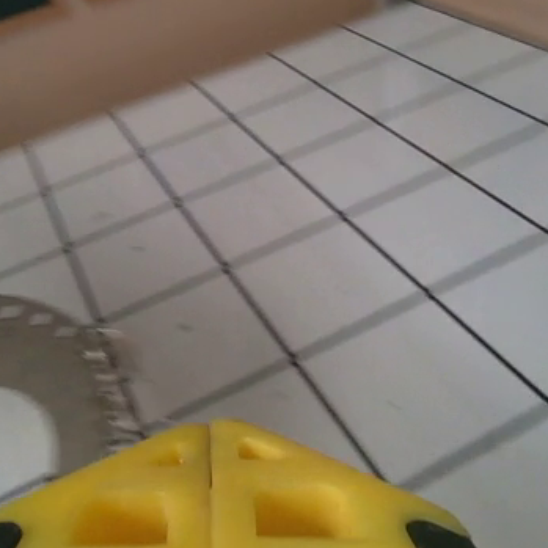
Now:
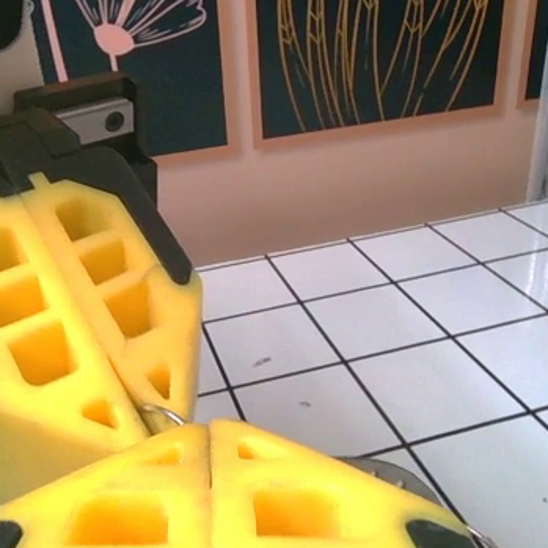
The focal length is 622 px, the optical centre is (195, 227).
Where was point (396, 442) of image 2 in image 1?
[218, 267]
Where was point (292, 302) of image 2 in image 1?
[135, 154]
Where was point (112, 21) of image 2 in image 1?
out of view
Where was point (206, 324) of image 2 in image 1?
[51, 190]
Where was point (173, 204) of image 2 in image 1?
[12, 76]
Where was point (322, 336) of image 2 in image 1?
[160, 182]
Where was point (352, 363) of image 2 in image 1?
[186, 203]
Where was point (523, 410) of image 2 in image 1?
[337, 217]
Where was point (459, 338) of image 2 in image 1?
[288, 161]
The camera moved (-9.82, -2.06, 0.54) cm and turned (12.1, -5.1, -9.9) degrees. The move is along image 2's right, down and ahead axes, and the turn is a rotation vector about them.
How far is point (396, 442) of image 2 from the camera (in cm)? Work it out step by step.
In image 1: (218, 267)
Lens distortion: small
Corrected for the turn = (218, 267) rotated by (-12.1, 5.1, 9.9) degrees = (256, 411)
Disparity in x = 256 - 396 = -140 px
Pixels from centre = 256 - 195 = 61 px
Depth = (focal length * move right - pixels from centre * move ahead) / disparity = (622 * (-9.82) - 61 * 0.54) / (-140) = (-6108.04 - 32.94) / (-140) = -6140.98 / (-140) = 43.9 cm
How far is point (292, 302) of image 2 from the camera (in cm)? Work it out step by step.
In image 1: (135, 154)
Lens distortion: small
Corrected for the turn = (135, 154) rotated by (-12.1, 5.1, 9.9) degrees = (193, 281)
Disparity in x = 193 - 292 = -99 px
Pixels from centre = 193 - 195 = -2 px
Depth = (focal length * move right - pixels from centre * move ahead) / disparity = (622 * (-9.82) - (-2) * 0.54) / (-99) = (-6108.04 - (-1.08)) / (-99) = -6106.96 / (-99) = 61.7 cm
